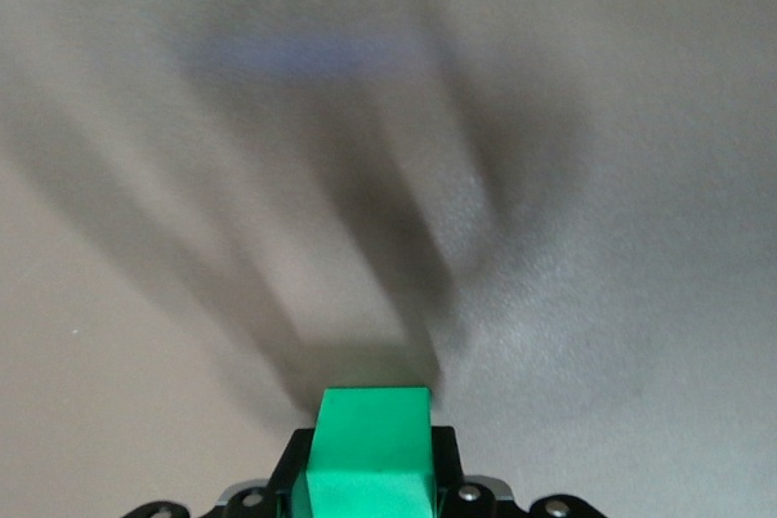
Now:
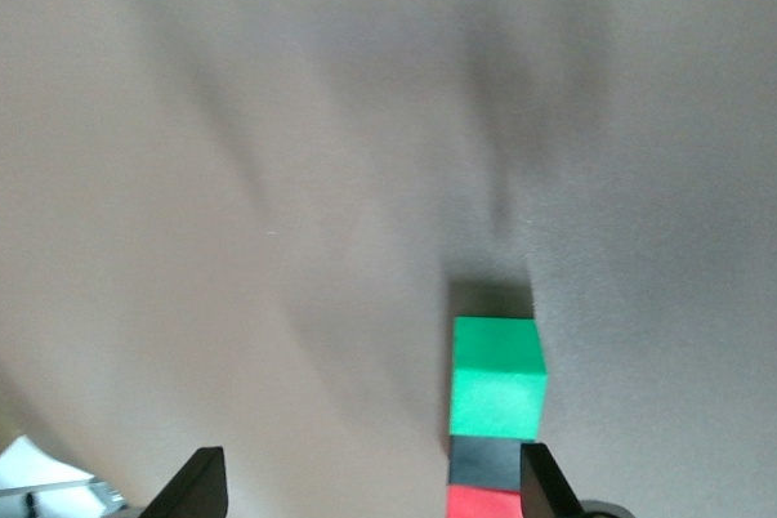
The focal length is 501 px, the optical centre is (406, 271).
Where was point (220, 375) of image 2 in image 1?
[72, 502]
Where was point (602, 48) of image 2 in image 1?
[447, 25]
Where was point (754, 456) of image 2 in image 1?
[746, 503]
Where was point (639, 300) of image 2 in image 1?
[571, 350]
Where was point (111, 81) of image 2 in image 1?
out of view
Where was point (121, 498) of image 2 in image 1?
out of view
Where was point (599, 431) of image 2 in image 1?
hidden
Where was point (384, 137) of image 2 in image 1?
[177, 190]
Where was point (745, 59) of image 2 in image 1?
[654, 15]
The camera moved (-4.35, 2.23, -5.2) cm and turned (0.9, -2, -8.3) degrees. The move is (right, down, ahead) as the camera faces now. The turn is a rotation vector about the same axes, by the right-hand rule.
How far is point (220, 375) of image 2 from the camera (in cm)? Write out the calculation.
Same point in image 1: (72, 502)
Lens distortion: small
Corrected for the turn = (72, 502) rotated by (-0.9, 2, 8.3) degrees = (65, 457)
Parallax in x = 65 - 220 = -155 px
Pixels from centre = 65 - 406 = -341 px
Depth = (focal length * move right - pixels from centre * move ahead) / parallax = (501 * (-4.35) - (-341) * (-5.2)) / (-155) = (-2179.35 - 1773.2) / (-155) = -3952.55 / (-155) = 25.5 cm
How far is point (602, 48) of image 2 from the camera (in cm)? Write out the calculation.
Same point in image 1: (447, 25)
Lens distortion: small
Corrected for the turn = (447, 25) rotated by (-0.9, 2, 8.3) degrees = (499, 43)
Parallax in x = 499 - 602 = -103 px
Pixels from centre = 499 - 406 = 93 px
Depth = (focal length * move right - pixels from centre * move ahead) / parallax = (501 * (-4.35) - 93 * (-5.2)) / (-103) = (-2179.35 - (-483.6)) / (-103) = -1695.75 / (-103) = 16.5 cm
